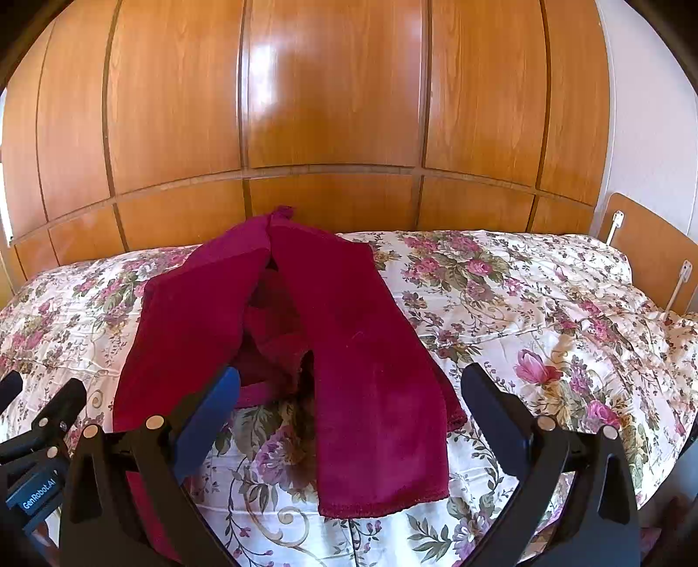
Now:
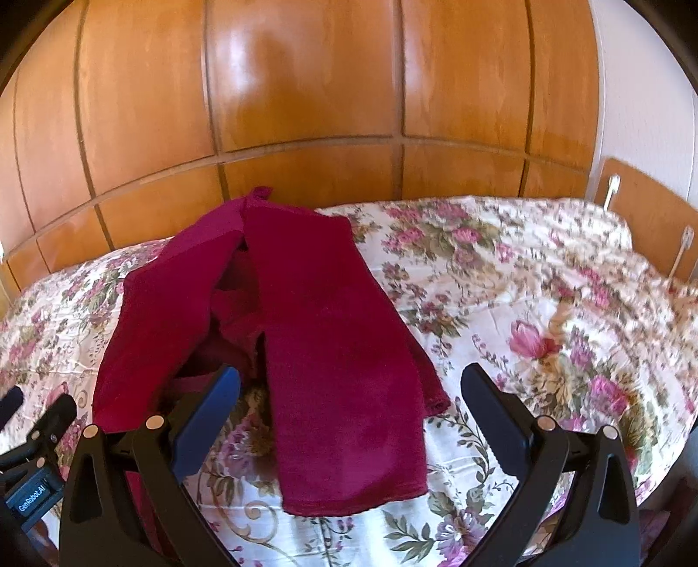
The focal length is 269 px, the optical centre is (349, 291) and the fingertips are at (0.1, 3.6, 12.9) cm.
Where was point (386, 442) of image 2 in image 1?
[416, 451]
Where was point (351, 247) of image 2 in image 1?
[375, 274]
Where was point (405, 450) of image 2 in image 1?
[433, 459]
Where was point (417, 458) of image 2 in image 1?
[442, 466]
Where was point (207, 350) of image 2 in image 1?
[239, 364]
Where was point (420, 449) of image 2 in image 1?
[444, 458]
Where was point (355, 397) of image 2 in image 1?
[388, 412]
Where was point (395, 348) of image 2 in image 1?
[420, 370]
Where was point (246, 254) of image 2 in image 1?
[276, 273]
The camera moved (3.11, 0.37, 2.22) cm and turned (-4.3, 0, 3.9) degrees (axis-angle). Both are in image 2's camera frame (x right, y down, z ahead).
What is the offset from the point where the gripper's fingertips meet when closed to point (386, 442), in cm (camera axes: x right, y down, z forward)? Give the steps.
Same point in image 1: (416, 451)
Lens distortion: too large to triangulate
Depth: about 14.8 cm
Right of the camera: about 2.3 cm
Down from the camera: about 9.4 cm
Offset = (right, down, depth) - fingertips = (2.3, 9.4, 14.8) - (0.1, 3.6, 12.9) = (2.2, 5.8, 1.9) cm
Would closing now pinch that exact spot? no
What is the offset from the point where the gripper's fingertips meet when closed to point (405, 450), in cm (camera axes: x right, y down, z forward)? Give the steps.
Same point in image 1: (433, 459)
Lens distortion: too large to triangulate
Depth: about 14.5 cm
Right of the camera: about 3.5 cm
Down from the camera: about 10.0 cm
Offset = (right, down, depth) - fingertips = (3.5, 10.0, 14.5) - (0.1, 3.6, 12.9) = (3.4, 6.4, 1.6) cm
Would closing now pinch that exact spot? no
